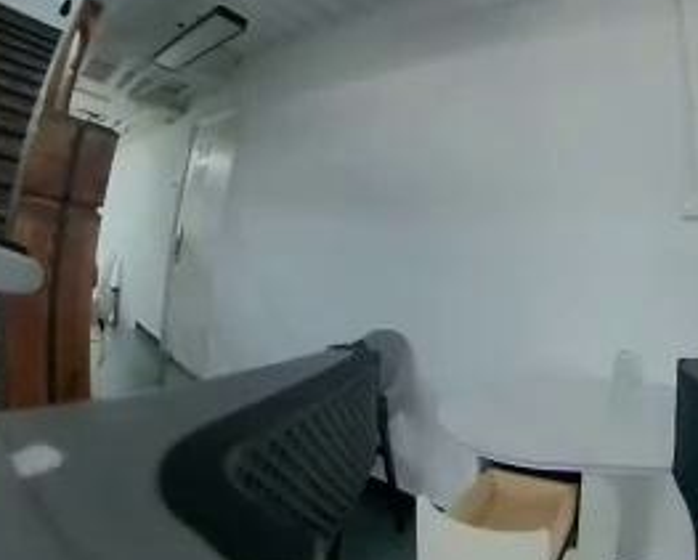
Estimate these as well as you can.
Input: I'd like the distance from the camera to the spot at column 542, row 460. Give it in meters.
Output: about 0.713 meters
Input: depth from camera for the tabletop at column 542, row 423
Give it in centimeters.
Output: about 89.0 centimeters
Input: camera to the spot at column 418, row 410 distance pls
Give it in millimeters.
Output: about 1714 millimeters
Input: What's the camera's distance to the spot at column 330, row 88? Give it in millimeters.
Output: about 2243 millimeters
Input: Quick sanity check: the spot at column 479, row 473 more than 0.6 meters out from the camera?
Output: yes
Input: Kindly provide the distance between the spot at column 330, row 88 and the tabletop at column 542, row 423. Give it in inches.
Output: about 81.5 inches
